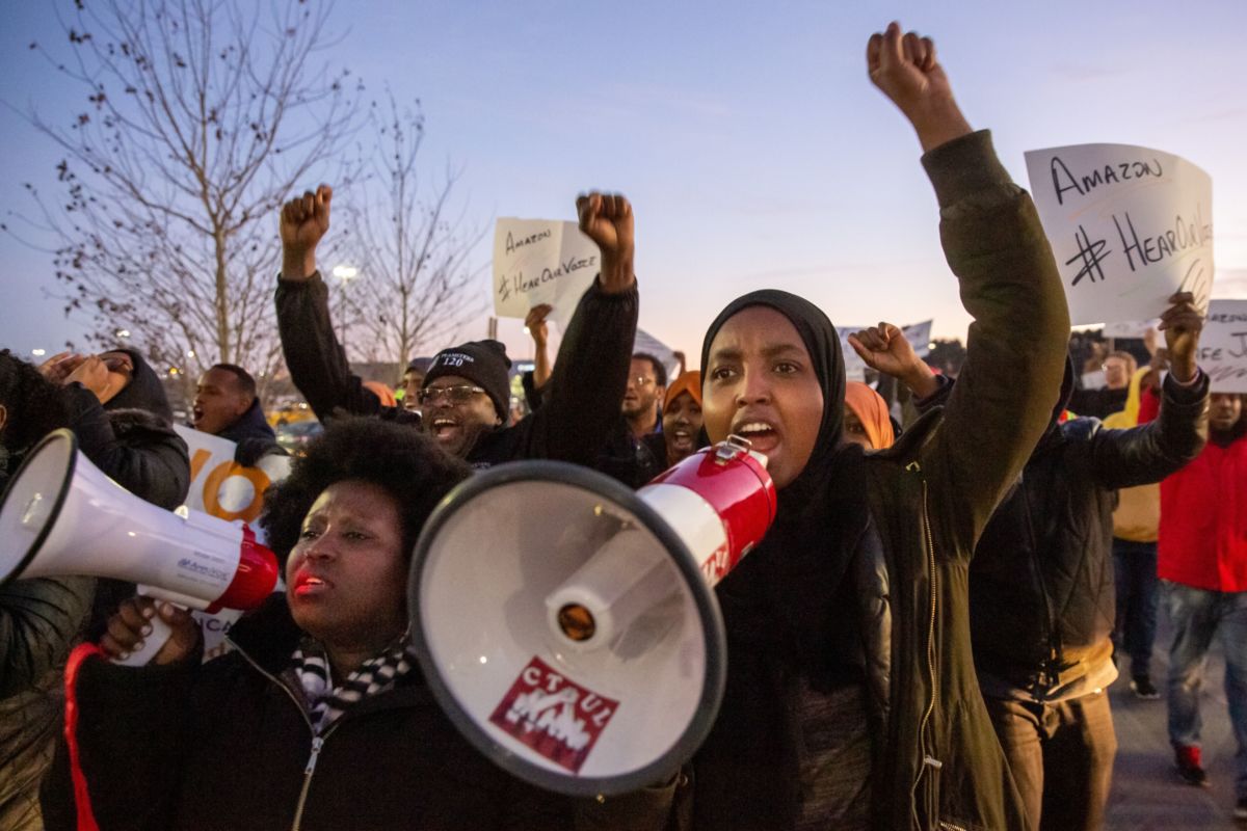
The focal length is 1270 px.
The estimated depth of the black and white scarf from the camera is 1.42 m.
